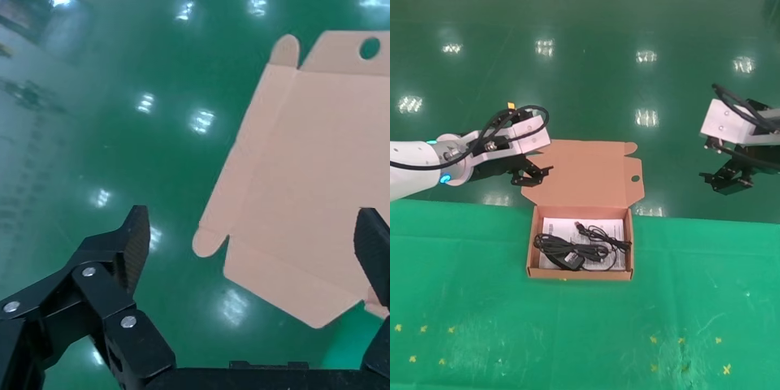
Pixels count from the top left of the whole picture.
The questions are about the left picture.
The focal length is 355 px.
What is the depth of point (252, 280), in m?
0.417
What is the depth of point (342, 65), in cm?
45.1
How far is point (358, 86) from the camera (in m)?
0.415
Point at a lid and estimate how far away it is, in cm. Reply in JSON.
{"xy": [343, 162], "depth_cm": 39.7}
